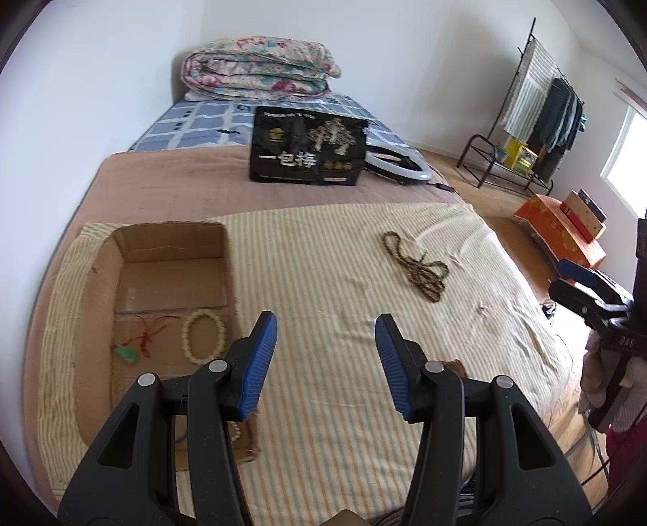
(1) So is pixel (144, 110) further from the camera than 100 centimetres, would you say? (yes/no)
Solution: No.
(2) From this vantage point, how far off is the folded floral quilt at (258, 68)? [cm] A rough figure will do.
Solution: Approx. 86 centimetres.
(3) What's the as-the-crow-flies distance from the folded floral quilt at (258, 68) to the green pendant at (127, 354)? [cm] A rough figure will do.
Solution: Approx. 116 centimetres.
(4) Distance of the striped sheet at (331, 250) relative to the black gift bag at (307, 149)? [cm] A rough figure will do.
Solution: Approx. 22 centimetres.
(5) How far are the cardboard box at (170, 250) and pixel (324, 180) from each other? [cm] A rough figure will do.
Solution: Approx. 33 centimetres.
